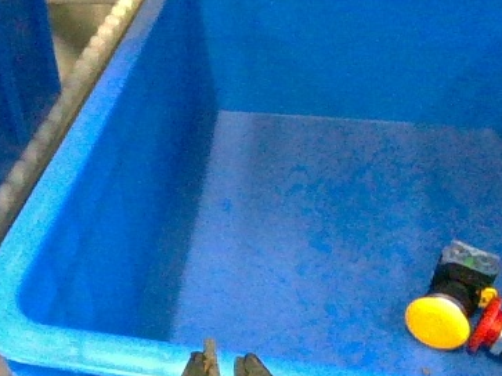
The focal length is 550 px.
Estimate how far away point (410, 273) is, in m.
0.418
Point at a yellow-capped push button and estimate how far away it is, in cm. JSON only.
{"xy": [447, 311], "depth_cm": 34.6}
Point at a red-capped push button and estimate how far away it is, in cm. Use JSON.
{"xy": [495, 326], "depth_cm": 33.8}
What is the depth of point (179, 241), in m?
0.458
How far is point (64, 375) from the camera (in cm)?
18.2
